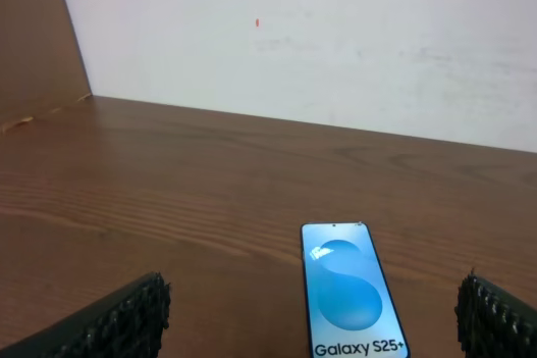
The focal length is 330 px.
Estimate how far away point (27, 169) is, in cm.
42.7
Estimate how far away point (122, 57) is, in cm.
61.8
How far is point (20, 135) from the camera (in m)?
0.506
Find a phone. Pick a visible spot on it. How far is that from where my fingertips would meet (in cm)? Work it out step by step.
Where the fingertips would meet: pixel (313, 292), depth ≈ 9.5 cm
Phone: pixel (353, 320), depth ≈ 26.6 cm
Ahead = object depth − fingertip depth = 26.6 − 9.5 = 17.1 cm
Right of the fingertips ≈ 3.1 cm
Down from the fingertips ≈ 8.4 cm
Total distance = √(ahead² + right² + down²) = √(17.1² + 3.1² + 8.4²) = 19.3 cm
